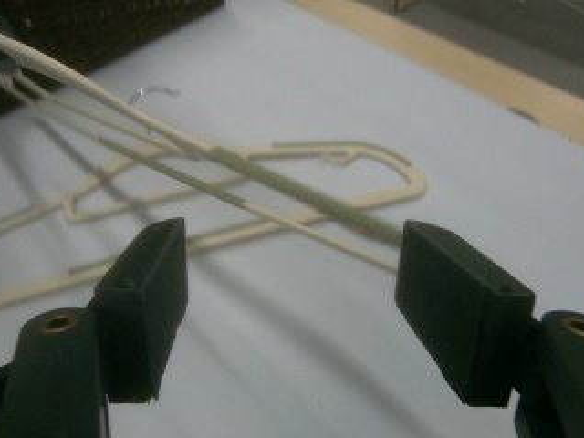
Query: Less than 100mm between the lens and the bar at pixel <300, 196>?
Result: no
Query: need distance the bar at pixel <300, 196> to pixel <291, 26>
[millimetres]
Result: approximately 263mm
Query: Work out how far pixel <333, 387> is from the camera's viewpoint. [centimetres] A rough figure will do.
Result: approximately 24cm
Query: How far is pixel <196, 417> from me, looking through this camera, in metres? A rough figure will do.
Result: approximately 0.23m
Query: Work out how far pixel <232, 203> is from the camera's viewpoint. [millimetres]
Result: approximately 312mm
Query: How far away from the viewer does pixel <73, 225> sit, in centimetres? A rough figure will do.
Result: approximately 30cm
